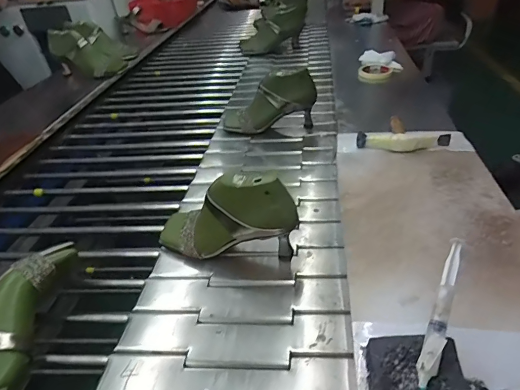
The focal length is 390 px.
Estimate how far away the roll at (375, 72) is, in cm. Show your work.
Endpoints: (357, 71), (393, 71)
True size ≈ 10.2 cm
Apparent size = 393 − 357 = 36 px
Distance = focal length × true size / apparent size = 390 × 10.2 / 36 = 110.5 cm
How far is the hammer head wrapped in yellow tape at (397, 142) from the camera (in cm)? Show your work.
Endpoints: (356, 141), (449, 143)
True size ≈ 17.3 cm
Apparent size = √((449 − 356)² + (143 − 141)²) = 93 px
Distance = focal length × true size / apparent size = 390 × 17.3 / 93 = 72.5 cm
